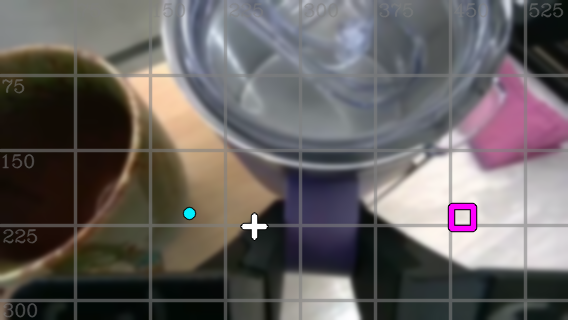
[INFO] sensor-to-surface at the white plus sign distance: 8.1 cm
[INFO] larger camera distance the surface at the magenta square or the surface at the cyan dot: the surface at the magenta square
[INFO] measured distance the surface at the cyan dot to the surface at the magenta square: 33.5 cm
